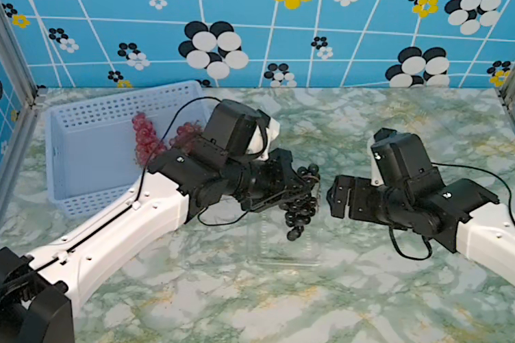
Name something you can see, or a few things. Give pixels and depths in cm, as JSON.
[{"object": "red grape bunch", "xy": [142, 126], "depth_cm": 112.0}]
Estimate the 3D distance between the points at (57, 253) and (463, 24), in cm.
100.3
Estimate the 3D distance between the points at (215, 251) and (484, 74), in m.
0.787
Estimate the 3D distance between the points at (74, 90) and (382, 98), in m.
0.758
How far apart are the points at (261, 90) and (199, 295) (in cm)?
53.3
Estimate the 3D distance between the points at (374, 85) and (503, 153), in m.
0.326
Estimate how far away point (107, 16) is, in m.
1.111
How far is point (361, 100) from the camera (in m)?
1.218
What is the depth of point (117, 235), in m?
0.514
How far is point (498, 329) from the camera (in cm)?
86.5
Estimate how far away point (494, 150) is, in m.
1.122
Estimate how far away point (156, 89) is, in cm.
113.8
